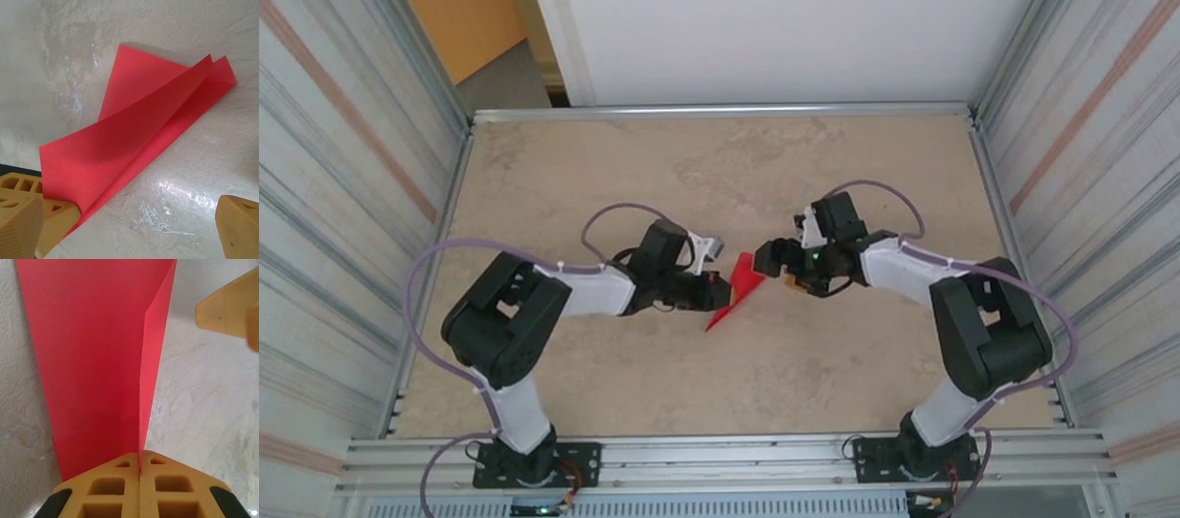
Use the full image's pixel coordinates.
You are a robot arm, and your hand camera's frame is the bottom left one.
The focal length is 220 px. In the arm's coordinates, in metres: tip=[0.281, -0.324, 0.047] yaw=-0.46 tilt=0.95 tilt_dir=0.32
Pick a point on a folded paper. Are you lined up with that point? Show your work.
Folded paper: at (94, 359)
Going straight down, the gripper lands at: (102, 453)
Error right in the image ≈ -0.007 m
Error up in the image ≈ 0.048 m
Image right, in the arm's axes = (cos(yaw), sin(yaw)) = (cos(-0.46), sin(-0.46)) = (0.896, -0.444)
Image up, in the arm's axes = (-sin(yaw), cos(yaw)) = (0.444, 0.896)
Move = error right * image right + error up * image up = -0.007 * (0.896, -0.444) + 0.048 * (0.444, 0.896) = (0.015, 0.046) m
Goal = tip + move = (0.281, -0.324) + (0.015, 0.046) = (0.296, -0.278) m
Distance to move = sqrt(0.015^2 + 0.046^2) = 0.048 m
Lined up (within 0.02 m)? 0.048 >= 0.02, so no
